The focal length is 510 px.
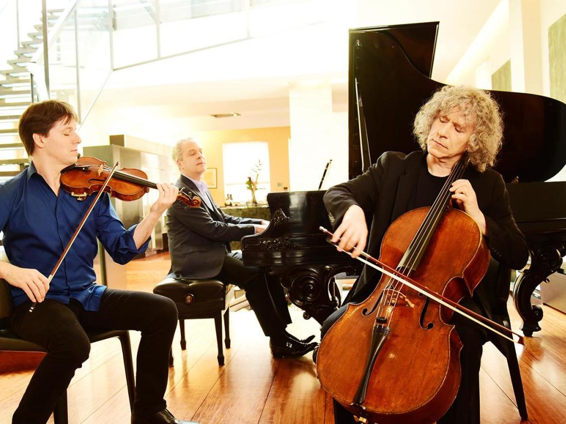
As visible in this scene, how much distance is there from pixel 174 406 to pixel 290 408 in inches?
18.5

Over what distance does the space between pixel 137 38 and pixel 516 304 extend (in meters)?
4.70

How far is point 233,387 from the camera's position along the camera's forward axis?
226 centimetres

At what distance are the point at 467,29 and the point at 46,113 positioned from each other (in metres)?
4.80

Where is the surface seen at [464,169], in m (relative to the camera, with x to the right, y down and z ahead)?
(0.55, -0.13, 1.57)

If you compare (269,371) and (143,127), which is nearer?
(269,371)

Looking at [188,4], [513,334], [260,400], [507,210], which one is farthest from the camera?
[188,4]

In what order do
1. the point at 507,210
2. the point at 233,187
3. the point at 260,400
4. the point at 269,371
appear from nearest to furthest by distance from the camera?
the point at 507,210
the point at 260,400
the point at 269,371
the point at 233,187

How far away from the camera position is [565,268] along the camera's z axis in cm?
349

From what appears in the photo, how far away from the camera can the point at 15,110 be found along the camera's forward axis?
510 centimetres

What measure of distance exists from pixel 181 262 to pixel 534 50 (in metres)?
3.37

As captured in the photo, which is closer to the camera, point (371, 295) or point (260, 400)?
point (371, 295)

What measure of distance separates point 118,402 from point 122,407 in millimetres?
73

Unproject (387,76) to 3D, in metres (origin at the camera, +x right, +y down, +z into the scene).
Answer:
(0.44, -0.57, 2.18)

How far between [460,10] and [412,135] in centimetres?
320

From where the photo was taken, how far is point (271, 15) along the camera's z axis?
618cm

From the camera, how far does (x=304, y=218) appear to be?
2.06 metres

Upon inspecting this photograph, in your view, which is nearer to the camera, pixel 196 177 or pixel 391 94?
pixel 391 94

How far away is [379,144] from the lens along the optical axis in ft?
7.37

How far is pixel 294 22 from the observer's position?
245 inches

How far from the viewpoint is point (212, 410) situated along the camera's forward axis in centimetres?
199

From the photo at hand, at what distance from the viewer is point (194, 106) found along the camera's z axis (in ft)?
26.5

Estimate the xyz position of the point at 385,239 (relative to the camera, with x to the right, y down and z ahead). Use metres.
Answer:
(0.28, 0.07, 1.41)
